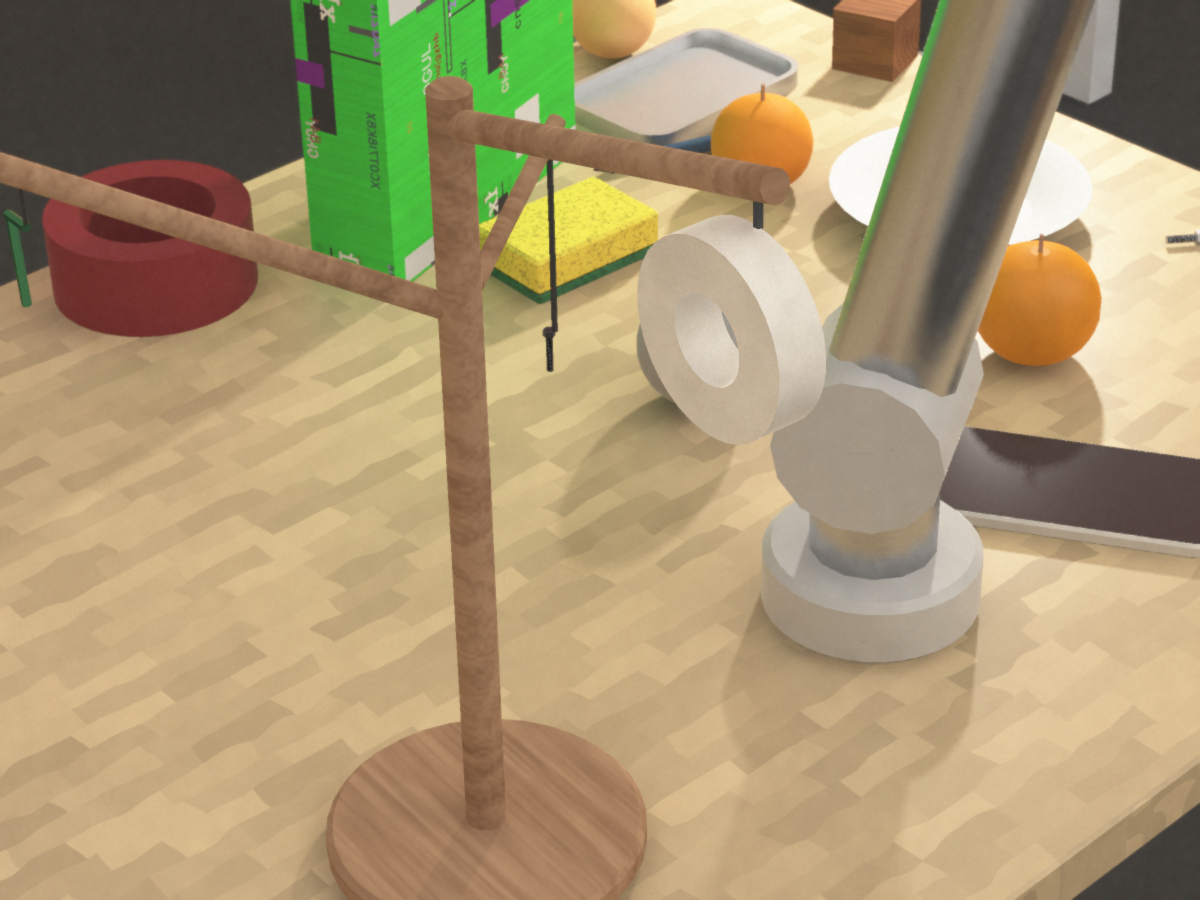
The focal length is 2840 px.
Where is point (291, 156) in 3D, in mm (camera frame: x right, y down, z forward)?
(-398, -378, 3660)

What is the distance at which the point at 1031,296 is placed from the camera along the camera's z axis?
58.12 inches

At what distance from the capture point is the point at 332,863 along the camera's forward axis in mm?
1186

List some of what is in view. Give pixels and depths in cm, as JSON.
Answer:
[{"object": "cube", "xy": [875, 37], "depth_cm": 178.5}, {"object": "hex key", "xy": [17, 254], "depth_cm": 103.8}]

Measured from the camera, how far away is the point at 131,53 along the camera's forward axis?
3918 mm

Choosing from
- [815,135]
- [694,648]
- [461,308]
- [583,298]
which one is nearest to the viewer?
[461,308]

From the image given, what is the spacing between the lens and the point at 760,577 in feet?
4.475

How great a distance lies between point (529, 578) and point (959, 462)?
0.755 feet

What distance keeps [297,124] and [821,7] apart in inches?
30.88

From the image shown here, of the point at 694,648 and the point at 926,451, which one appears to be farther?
the point at 694,648

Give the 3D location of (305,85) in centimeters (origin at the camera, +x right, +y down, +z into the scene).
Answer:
(-16.0, -19.8, 154.4)

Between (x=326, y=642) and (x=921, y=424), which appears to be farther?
(x=326, y=642)

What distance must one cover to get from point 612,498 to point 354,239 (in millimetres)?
258

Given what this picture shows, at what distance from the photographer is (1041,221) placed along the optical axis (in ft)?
5.342

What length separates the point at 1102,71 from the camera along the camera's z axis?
12.232 feet

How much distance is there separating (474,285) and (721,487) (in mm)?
400

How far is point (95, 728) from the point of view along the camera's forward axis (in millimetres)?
1278

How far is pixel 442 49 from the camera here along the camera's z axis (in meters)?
1.558
